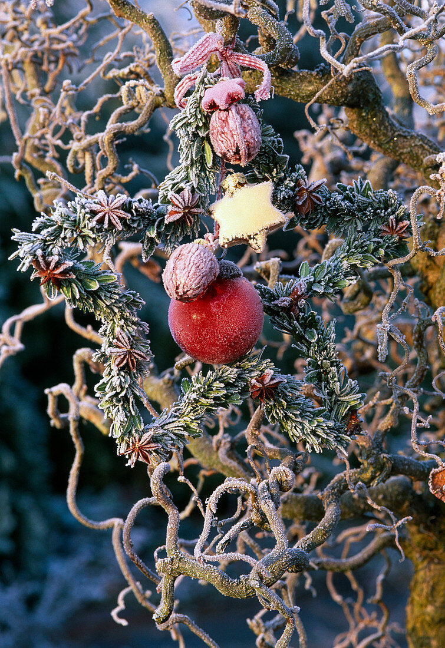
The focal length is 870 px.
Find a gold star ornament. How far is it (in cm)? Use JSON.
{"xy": [247, 215], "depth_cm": 55.9}
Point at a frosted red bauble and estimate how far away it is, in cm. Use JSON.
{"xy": [218, 321], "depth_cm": 55.0}
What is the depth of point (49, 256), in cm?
52.5
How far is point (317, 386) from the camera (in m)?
0.62
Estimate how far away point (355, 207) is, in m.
0.62
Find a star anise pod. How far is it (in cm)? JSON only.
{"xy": [140, 448], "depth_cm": 56.1}
